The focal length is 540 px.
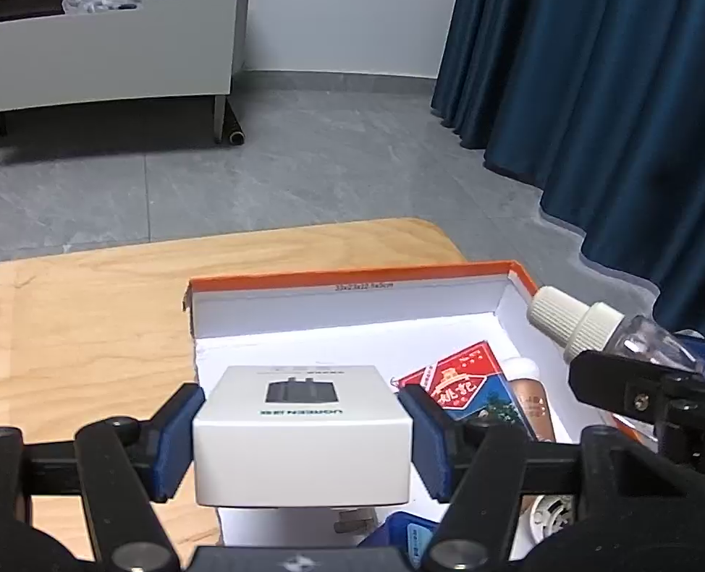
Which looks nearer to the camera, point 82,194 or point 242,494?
point 242,494

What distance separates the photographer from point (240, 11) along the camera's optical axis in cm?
116.2

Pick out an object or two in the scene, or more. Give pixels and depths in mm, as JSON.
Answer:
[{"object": "white charger box", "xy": [302, 434], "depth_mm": 117}, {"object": "orange-rimmed carton", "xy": [348, 280], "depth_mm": 340}]

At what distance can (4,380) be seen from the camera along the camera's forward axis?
0.910ft

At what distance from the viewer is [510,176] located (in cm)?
148.6

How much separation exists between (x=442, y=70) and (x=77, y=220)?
121.2cm

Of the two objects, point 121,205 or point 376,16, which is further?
point 376,16

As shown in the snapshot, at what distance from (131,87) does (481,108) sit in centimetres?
97.8

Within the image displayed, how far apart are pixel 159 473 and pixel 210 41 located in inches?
44.48

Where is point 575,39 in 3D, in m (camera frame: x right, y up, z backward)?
(0.584, 0.622, -1.200)

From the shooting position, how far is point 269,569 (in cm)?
5.7

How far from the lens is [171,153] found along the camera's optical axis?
4.151 ft

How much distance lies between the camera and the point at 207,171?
48.58 inches

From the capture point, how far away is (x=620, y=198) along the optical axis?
3.633ft

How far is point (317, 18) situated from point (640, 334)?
164.2 cm

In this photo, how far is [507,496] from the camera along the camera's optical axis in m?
0.08

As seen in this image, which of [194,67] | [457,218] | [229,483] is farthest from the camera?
[457,218]

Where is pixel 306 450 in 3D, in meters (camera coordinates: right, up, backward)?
(-0.010, -0.037, -0.117)
